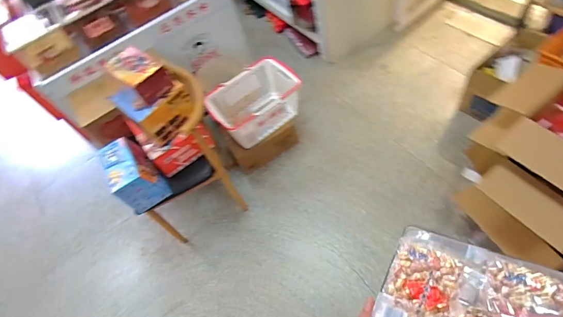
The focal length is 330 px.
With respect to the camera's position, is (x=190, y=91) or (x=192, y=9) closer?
(x=190, y=91)

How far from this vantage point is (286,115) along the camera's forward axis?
1.76 m

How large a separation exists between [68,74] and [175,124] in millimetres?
798

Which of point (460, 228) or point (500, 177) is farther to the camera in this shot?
point (460, 228)

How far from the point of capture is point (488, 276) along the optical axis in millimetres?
356

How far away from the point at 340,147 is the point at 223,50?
2.986 feet

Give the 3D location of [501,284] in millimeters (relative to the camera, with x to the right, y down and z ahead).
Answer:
(233, 133, 349)

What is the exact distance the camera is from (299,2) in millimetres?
2165

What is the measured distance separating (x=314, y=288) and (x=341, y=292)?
0.11 meters

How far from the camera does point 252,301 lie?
149.1cm

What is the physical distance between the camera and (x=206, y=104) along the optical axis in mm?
1643

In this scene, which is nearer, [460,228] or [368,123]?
[460,228]

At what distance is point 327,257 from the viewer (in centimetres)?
150.9

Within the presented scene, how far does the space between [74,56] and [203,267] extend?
1271mm

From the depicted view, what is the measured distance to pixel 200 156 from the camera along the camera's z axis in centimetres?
146.6

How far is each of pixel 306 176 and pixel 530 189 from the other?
95.3 cm

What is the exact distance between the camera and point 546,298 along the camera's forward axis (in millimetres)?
334

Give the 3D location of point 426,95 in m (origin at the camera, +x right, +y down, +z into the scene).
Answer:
(0.862, -0.376, 1.965)

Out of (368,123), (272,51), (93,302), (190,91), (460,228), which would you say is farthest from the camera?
(272,51)

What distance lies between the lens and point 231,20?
1.95m

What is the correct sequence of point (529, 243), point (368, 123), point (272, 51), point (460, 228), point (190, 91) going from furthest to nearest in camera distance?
point (272, 51) > point (368, 123) > point (460, 228) > point (190, 91) > point (529, 243)

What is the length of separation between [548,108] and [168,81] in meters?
1.36

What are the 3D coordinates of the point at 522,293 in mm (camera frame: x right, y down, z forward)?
(251, 141, 344)
